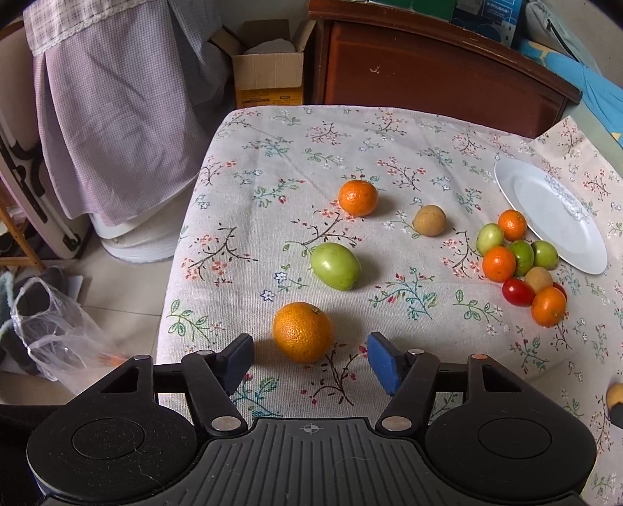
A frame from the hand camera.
The surface at (73, 313) is at a depth of 359 mm.
The surface at (228, 322) has a depth from the camera of 173 mm.
In terms of distance to the camera, between the surface at (398, 130) and the surface at (354, 273) the larger belongs to the surface at (398, 130).
